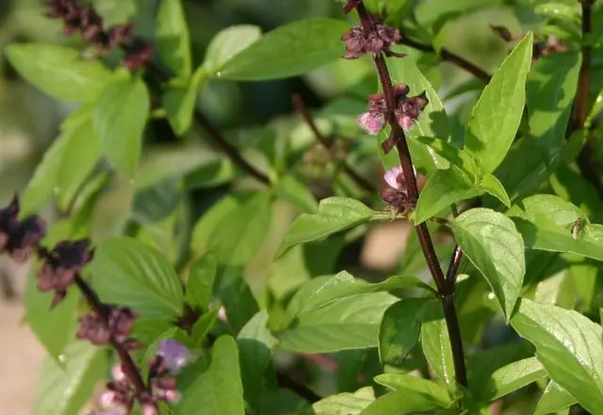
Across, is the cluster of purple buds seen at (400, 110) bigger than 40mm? no
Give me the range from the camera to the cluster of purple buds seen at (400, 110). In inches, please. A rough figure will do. 14in
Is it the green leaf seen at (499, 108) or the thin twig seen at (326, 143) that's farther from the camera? the thin twig
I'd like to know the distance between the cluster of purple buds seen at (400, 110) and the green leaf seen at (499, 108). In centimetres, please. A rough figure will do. 3cm
